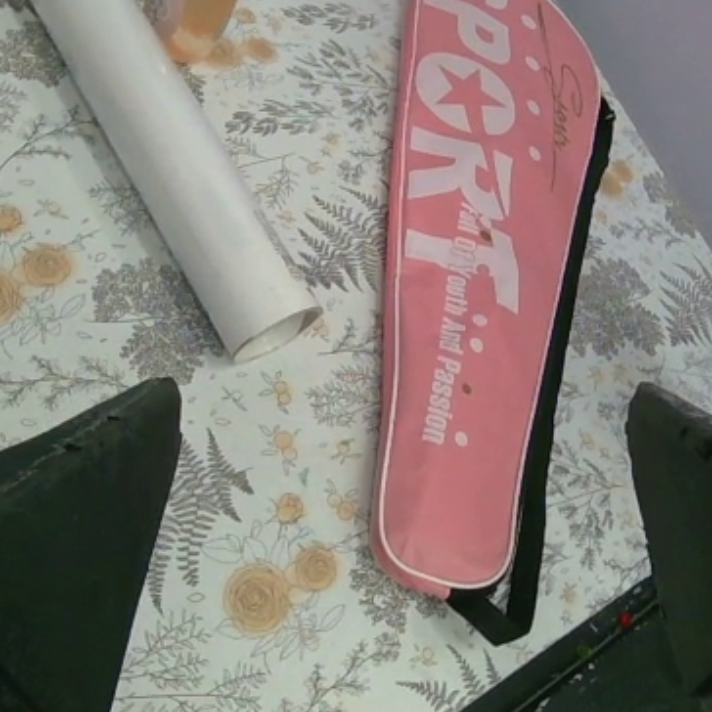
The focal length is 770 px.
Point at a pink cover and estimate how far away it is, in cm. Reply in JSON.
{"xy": [497, 110], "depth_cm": 72.1}
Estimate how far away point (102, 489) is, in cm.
11.2
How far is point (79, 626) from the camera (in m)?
0.104
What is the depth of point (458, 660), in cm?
48.4
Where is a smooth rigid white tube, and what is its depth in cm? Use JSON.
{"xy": [206, 214], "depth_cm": 47.8}
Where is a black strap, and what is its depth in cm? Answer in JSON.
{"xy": [497, 624], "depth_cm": 47.4}
